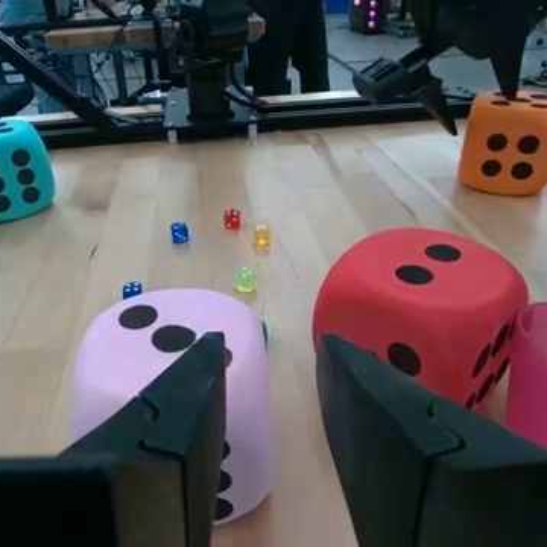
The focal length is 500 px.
The fingertips lie closer to one of the small red die at (230,218) and the orange die at (514,128): the small red die.
